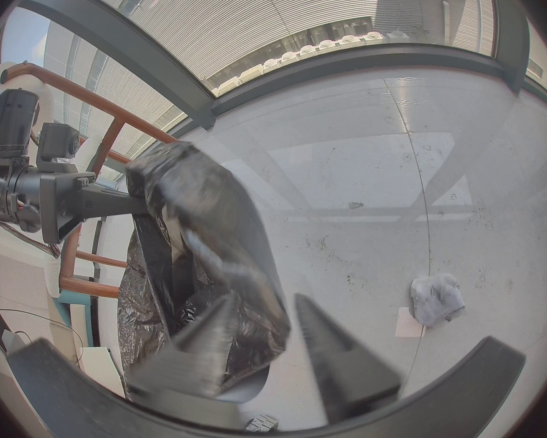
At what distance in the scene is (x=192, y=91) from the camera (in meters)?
0.575

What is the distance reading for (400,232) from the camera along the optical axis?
287mm

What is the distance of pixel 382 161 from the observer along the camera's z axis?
331 millimetres

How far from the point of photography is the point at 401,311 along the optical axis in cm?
25.0

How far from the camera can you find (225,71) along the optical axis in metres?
0.549

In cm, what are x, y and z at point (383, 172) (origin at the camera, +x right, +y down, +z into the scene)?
(25.8, -10.5, 32.6)

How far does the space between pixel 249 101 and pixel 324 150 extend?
0.478 metres

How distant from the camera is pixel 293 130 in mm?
472

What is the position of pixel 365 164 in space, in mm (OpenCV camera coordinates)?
(225, -130, 349)

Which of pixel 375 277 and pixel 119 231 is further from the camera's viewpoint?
pixel 119 231

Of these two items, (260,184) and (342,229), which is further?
(260,184)

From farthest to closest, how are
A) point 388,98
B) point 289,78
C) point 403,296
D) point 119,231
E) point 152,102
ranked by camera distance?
point 119,231
point 152,102
point 289,78
point 388,98
point 403,296

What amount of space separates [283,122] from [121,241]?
145.0 centimetres

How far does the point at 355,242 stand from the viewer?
0.327 m

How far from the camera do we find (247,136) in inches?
22.24

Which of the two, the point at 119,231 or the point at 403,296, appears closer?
the point at 403,296

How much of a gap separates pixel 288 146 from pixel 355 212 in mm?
278

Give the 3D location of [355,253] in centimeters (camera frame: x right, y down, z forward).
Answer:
(17.5, 7.3, 32.3)

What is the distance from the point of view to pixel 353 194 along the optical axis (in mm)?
350

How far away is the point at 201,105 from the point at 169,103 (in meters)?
0.268

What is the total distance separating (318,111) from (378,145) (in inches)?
8.73

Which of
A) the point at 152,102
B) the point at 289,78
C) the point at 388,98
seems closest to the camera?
the point at 388,98

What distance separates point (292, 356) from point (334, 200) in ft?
1.281
